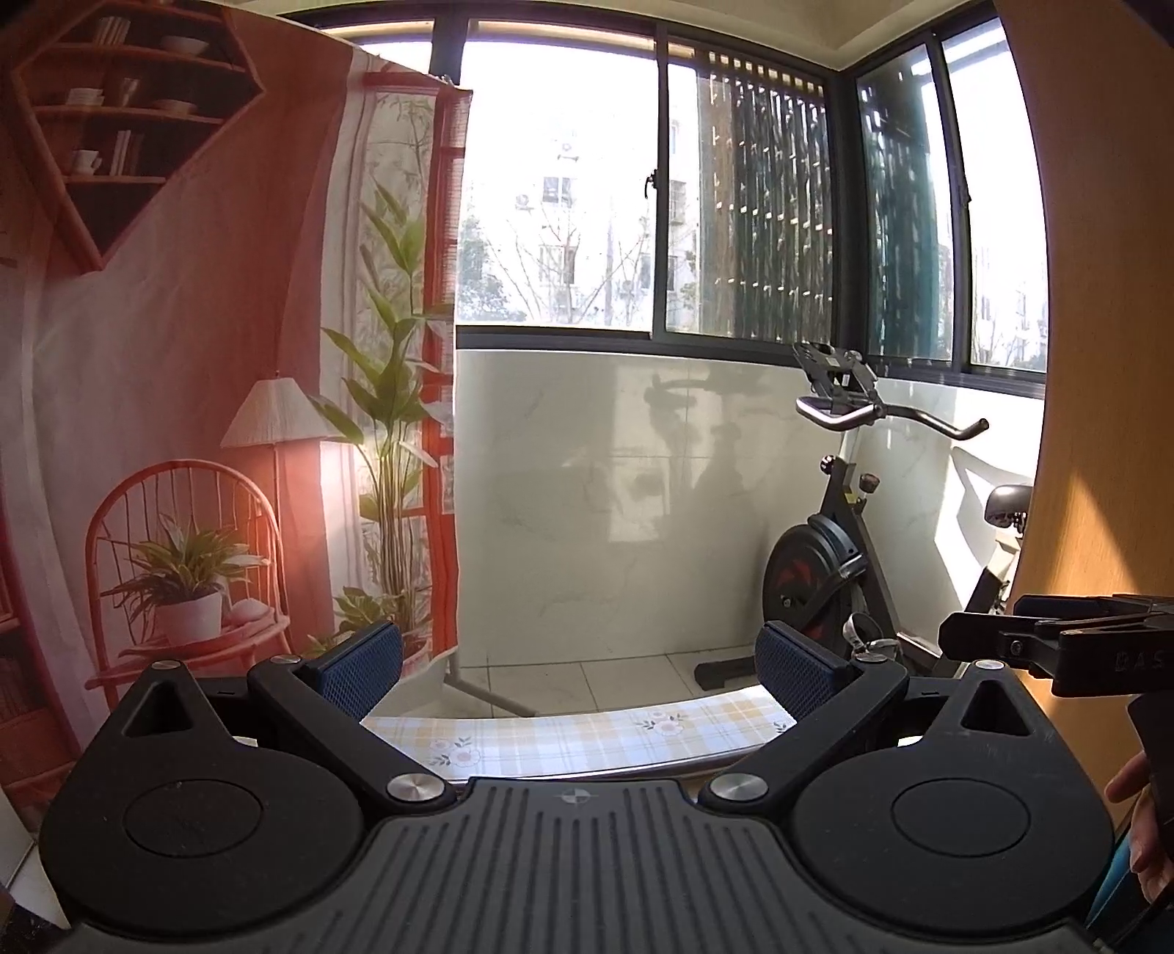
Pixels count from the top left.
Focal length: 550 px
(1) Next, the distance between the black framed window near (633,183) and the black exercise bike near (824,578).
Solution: around 135.6 centimetres
